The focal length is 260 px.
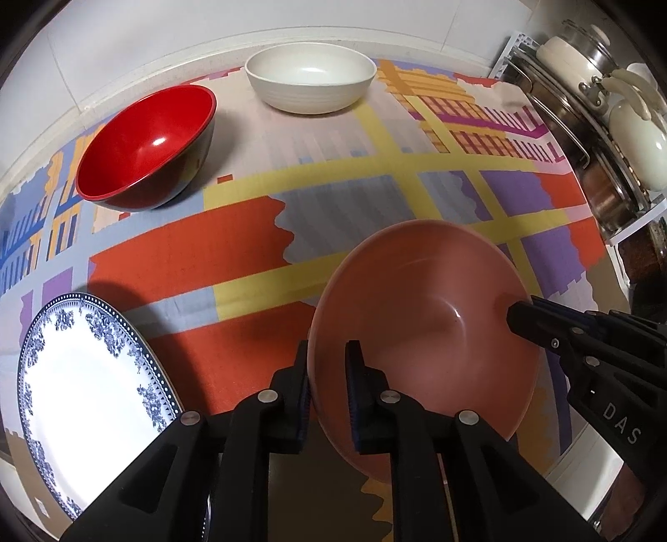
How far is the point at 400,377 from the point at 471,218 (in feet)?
0.496

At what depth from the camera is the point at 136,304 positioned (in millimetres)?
144

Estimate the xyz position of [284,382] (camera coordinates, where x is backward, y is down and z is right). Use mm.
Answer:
(-87, 36, -17)

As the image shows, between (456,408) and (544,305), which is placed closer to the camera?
(544,305)

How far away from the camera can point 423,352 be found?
5.78 inches

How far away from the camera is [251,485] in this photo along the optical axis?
4.2 centimetres

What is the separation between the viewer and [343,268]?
0.350 feet

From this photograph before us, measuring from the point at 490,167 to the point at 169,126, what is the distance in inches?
12.97

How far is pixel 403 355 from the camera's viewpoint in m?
0.146

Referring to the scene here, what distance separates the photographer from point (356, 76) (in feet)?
0.676

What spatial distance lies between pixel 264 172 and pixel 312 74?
0.160 meters

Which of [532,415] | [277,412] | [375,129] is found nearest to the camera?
[277,412]

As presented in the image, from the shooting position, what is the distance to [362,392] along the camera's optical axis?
80mm

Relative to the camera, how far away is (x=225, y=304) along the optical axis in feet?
0.500

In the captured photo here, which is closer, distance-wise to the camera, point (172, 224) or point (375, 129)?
point (172, 224)

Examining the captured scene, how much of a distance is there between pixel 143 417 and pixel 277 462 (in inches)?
3.33

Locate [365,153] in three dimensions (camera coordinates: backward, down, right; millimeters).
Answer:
(-206, -116, 31)
